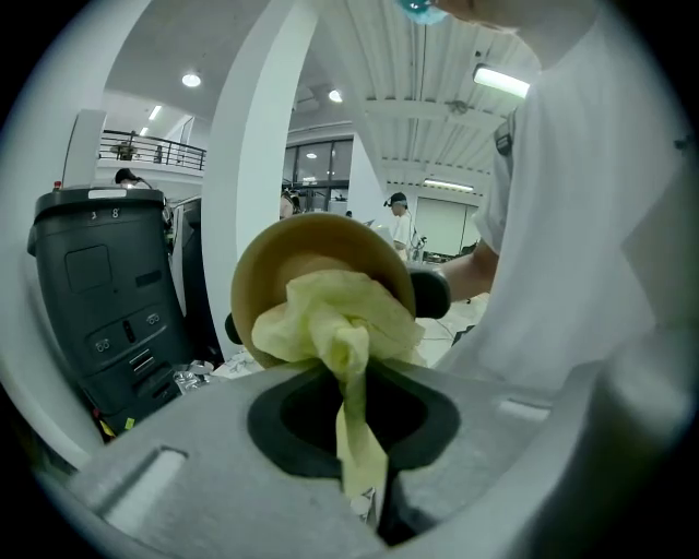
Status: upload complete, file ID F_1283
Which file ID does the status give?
The file ID given is F_1283.
Quick check: how far is the surface at (307, 202) from the surface at (422, 164) in inches?
The segment joining the surface at (307, 202) and the surface at (422, 164) has a length of 156.4 inches.
Give an estimate of the distance between the bunched cloth at pixel (334, 322) and the surface at (378, 298). Report lengths in inches.
From the bunched cloth at pixel (334, 322) to the surface at (378, 298) it is 1.2 inches.
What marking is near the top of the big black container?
It has the white digits 3 and 8 near its top.
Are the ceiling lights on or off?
On
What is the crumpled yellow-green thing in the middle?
It looks like a bunched-up piece of cloth.
From the camera, how far is the bunched cloth at pixel (334, 322) in inches?
Along the camera's viewing axis, the bunched cloth at pixel (334, 322) is 3.4 inches out.
Give the depth of the surface at (317, 286) relative to the camera. Report lengths in inches.
Seen from the camera, the surface at (317, 286) lies at a depth of 3.7 inches.
